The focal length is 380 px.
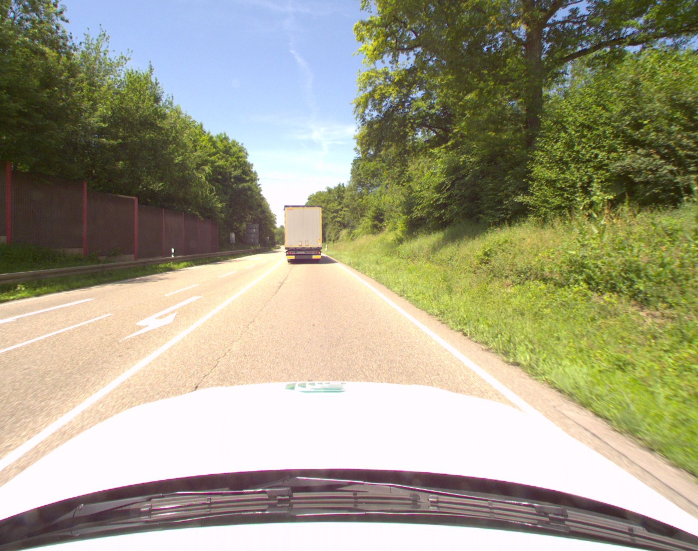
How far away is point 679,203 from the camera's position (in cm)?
799

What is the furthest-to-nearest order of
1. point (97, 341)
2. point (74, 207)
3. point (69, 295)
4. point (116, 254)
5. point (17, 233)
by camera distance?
point (116, 254), point (74, 207), point (17, 233), point (69, 295), point (97, 341)

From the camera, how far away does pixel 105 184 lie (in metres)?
21.9

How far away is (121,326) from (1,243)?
12.2 m

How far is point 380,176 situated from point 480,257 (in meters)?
43.9

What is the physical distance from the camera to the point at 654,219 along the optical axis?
24.6 feet

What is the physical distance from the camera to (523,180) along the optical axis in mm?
13143

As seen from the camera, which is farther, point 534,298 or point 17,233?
point 17,233

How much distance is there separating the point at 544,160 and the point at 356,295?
670 centimetres

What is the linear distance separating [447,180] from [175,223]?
826 inches

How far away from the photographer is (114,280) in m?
15.8

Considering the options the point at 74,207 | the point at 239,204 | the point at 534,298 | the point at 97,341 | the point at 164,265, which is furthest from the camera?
the point at 239,204

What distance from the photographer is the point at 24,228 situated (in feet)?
50.1

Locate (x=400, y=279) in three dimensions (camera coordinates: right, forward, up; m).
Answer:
(1.69, 13.40, -0.09)

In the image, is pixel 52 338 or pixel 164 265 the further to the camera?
pixel 164 265

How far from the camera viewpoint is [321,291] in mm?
11372

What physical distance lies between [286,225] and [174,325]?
1827cm

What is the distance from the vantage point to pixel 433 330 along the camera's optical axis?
6502mm

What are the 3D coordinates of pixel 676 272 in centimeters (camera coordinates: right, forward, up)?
(467, 604, 8)

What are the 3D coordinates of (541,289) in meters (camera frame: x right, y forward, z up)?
(3.80, 8.19, -0.25)

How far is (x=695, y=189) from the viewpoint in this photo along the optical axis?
769 centimetres

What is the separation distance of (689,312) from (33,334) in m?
9.91

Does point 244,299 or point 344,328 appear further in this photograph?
point 244,299
